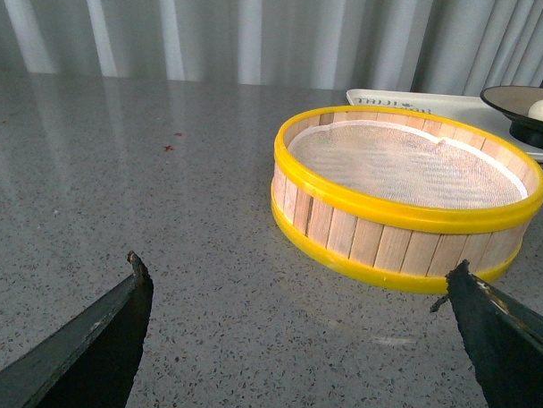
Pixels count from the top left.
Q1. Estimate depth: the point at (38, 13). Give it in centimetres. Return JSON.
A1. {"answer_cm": 67.2}

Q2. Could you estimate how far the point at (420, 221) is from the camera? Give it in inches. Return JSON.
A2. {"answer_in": 8.8}

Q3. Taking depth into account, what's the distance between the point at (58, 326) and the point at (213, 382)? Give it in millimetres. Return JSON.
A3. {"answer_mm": 104}

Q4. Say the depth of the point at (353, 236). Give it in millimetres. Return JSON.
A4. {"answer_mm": 247}

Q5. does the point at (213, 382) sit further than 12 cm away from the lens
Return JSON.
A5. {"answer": true}

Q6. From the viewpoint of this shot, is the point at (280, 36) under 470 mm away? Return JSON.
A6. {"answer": false}

